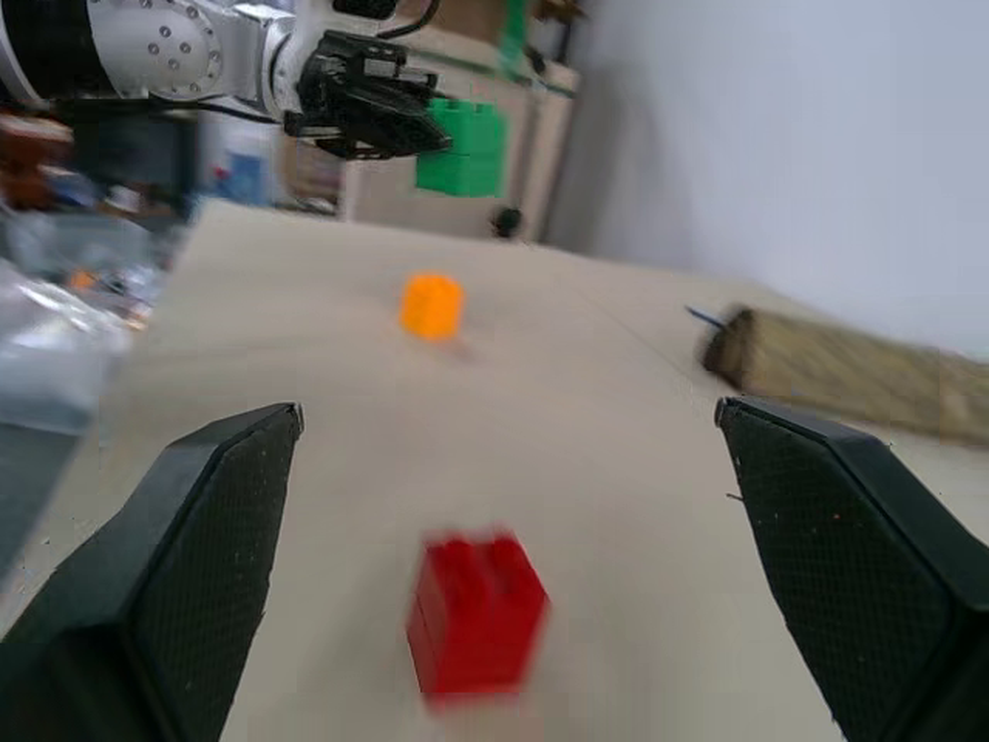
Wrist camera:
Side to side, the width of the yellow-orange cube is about 4.4 centimeters.
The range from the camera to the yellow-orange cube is 42.3 centimeters.
